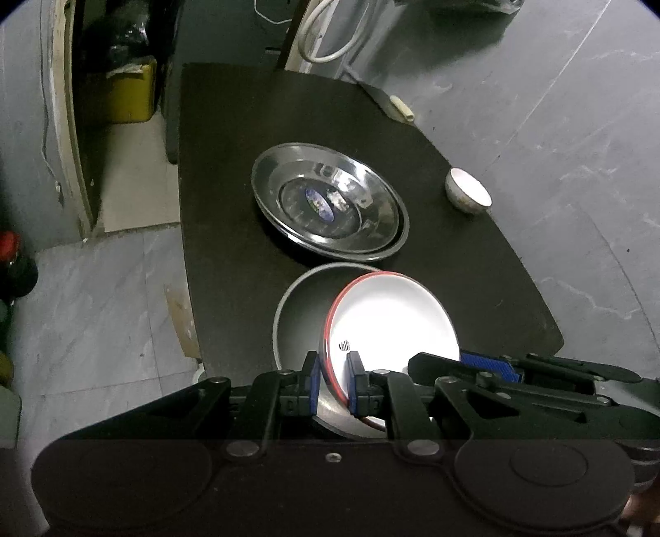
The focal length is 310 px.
<question>For this image, determine the depth of the spot at (269, 478).
a. 5 cm
b. 3 cm
c. 1 cm</question>
<answer>a</answer>
<question>the depth at the small white bowl @ (468, 196)?
a. 41 cm
b. 85 cm</question>
<answer>a</answer>
<question>Would you say the black table @ (474, 269) is behind the yellow bin @ (128, 95), depth-wise, from the camera's view?
a. Yes
b. No</question>
<answer>b</answer>
